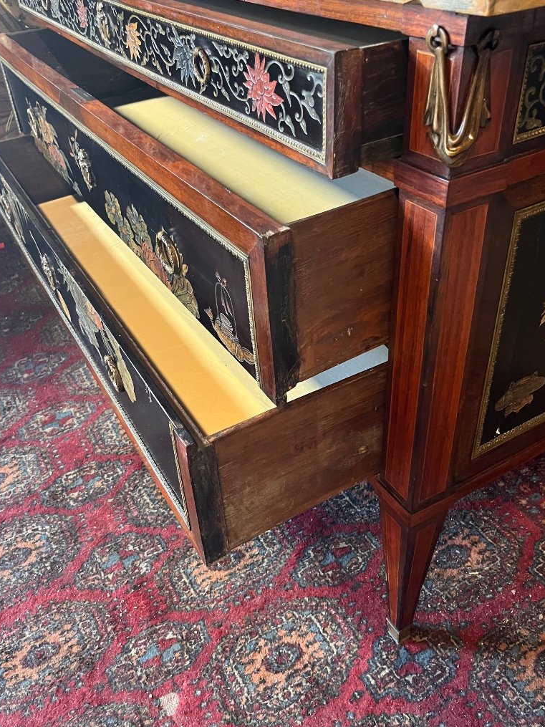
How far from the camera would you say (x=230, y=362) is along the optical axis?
0.80 metres

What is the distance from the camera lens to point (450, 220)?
0.54m

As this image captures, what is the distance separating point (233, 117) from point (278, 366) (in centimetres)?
25

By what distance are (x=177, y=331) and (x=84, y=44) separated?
0.51m

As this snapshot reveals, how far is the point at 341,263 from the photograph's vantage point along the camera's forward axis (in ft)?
1.91

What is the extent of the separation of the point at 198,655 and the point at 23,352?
0.86 metres

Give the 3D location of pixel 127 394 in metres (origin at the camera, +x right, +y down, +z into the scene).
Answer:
(-0.18, 0.04, 0.85)

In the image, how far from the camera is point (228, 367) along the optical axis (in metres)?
0.80

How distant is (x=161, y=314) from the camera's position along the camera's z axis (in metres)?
0.92

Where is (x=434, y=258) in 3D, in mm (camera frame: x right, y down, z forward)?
(137, -89, 563)

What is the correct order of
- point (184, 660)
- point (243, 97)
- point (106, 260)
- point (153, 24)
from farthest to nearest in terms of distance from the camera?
point (106, 260) > point (184, 660) > point (153, 24) > point (243, 97)

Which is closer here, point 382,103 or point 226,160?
point 382,103

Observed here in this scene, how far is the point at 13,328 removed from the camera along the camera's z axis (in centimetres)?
157

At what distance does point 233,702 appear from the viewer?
0.83 m

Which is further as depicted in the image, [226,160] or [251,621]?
[251,621]

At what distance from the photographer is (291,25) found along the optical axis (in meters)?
0.63

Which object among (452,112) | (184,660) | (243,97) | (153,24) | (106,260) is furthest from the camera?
(106,260)

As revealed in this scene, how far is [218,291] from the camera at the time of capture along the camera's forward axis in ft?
2.16

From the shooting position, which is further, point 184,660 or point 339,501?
point 339,501

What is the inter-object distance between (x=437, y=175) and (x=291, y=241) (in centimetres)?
12

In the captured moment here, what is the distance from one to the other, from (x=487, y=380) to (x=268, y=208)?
284 millimetres

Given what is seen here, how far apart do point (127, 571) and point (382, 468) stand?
0.45m

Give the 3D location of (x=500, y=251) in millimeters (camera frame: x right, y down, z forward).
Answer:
(202, -100, 591)
